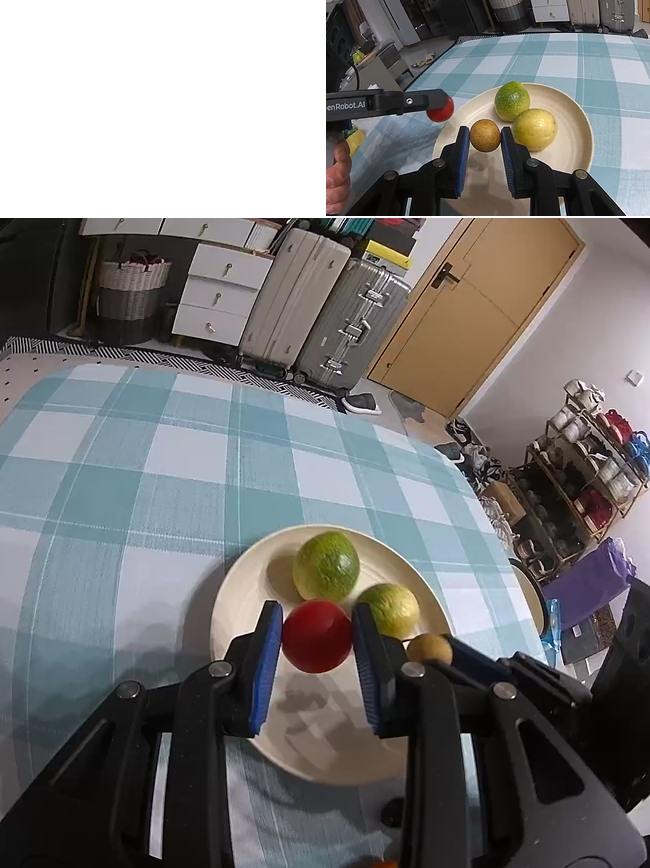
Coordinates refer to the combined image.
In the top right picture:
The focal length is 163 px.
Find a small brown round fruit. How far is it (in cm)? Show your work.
Pixel: (485, 136)
Endpoints: (485, 118), (485, 152)
Apparent span = 152 − 118 = 34 px
Physical span ≈ 2.6 cm
Distance = focal length × physical span / apparent span = 163 × 2.6 / 34 = 12.5 cm
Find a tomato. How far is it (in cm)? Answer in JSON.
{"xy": [441, 111], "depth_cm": 16.2}
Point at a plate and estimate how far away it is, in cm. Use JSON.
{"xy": [577, 148], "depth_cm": 15.4}
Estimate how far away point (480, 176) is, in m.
0.179
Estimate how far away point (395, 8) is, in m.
2.311
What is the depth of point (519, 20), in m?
1.538
